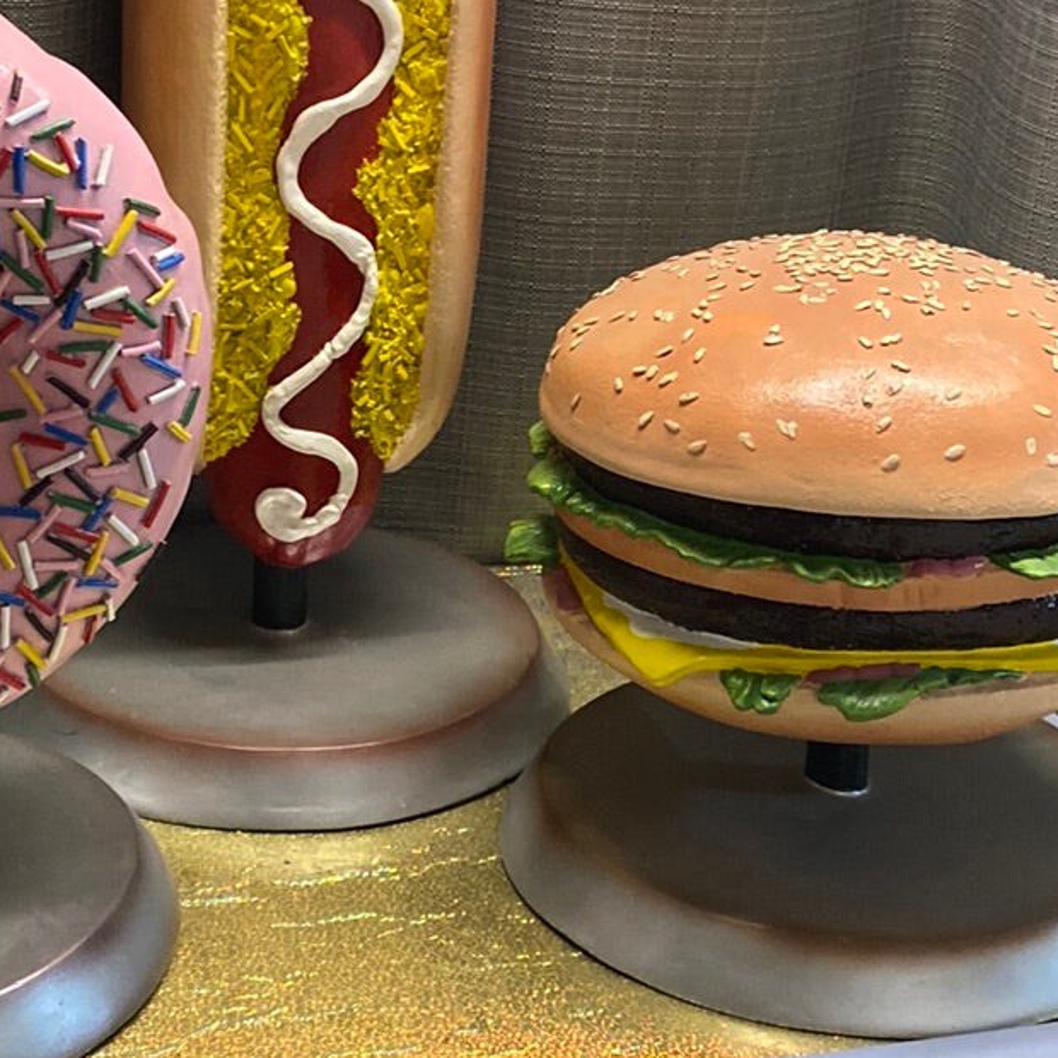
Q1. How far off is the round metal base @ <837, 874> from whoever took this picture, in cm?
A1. 147.4

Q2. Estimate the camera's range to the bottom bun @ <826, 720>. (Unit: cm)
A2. 143.1

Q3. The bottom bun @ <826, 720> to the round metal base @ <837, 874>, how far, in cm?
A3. 8.4

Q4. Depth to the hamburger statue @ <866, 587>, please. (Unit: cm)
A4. 140.1

